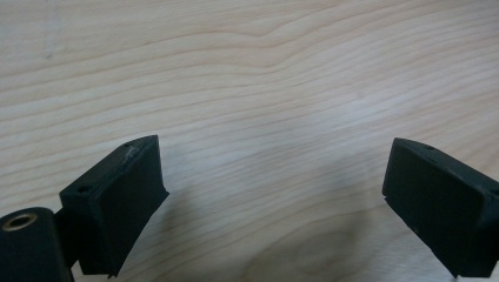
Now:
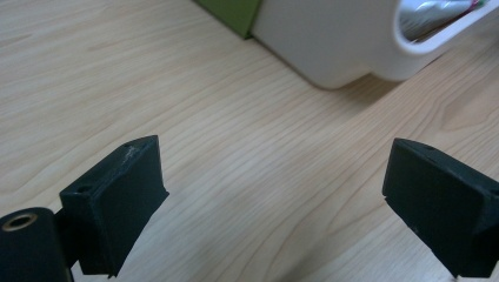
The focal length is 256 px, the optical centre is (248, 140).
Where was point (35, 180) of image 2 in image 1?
[276, 33]
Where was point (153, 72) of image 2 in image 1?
out of view
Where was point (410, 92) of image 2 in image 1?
out of view
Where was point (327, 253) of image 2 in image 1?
out of view
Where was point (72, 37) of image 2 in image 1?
out of view
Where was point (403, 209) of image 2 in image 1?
on the gripper
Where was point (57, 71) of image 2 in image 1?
out of view
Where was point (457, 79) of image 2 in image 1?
out of view
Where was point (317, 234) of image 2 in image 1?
out of view
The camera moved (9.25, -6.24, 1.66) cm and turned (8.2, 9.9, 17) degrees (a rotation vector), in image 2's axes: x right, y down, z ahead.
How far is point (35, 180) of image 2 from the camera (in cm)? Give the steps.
Match in image 1: (276, 33)
Lens distortion: small
Corrected for the turn = (276, 33) rotated by (-8.2, -9.9, -17) degrees = (206, 76)
Shift in x = 206 - 35 = 171 px
Pixels from centre = 206 - 248 = -42 px
Depth = (focal length · move right - pixels from centre · move ahead) / shift = (256 · 9.25 - (-42) · 1.66) / 171 = (2368 - (-69.72)) / 171 = 2437.72 / 171 = 14.3 cm
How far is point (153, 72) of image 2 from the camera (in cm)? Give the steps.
Match in image 1: out of view, so can't triangulate
Estimated depth ≈ 19.5 cm
